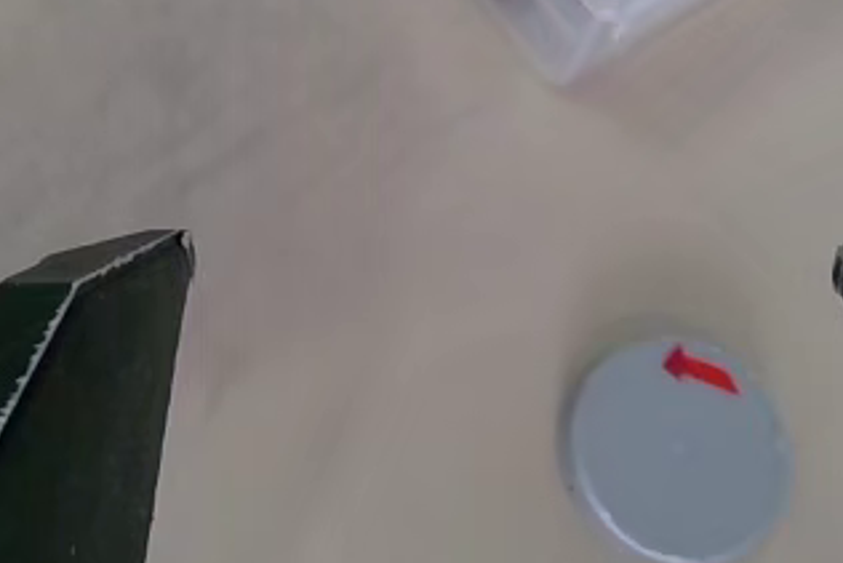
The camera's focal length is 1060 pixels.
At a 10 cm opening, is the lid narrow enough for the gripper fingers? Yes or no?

Yes

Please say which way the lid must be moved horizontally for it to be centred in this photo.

Left

